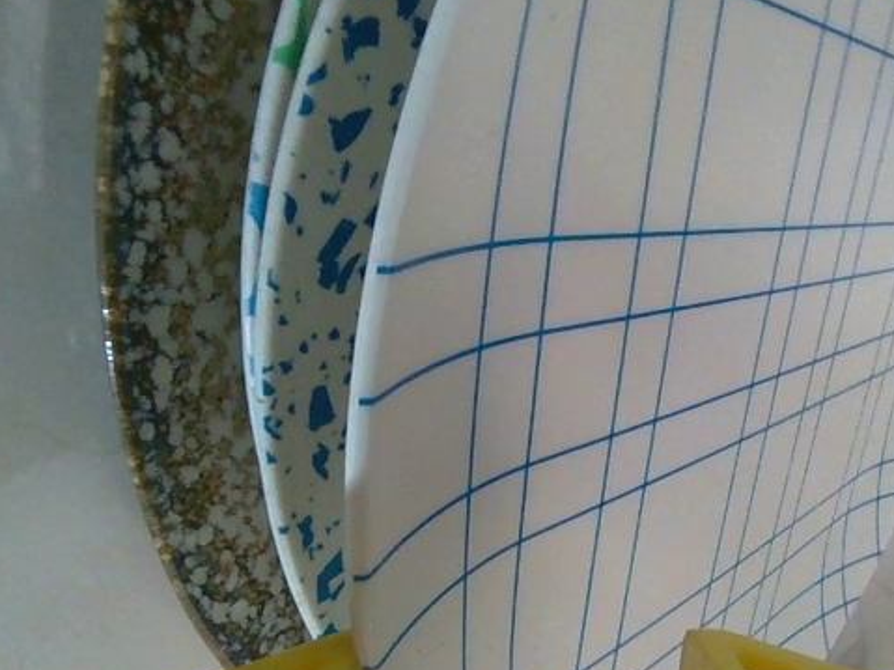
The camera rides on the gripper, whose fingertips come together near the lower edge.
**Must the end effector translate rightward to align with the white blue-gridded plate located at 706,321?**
yes

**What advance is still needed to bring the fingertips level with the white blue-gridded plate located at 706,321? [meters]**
The fingertips would draw level with the white blue-gridded plate located at 706,321 after a forward move of 0.072 m.

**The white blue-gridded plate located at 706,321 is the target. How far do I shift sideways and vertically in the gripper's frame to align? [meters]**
In the gripper's frame, pointing the fingers straight at the white blue-gridded plate located at 706,321 calls for a shift of 0.036 m right and 0.021 m up.

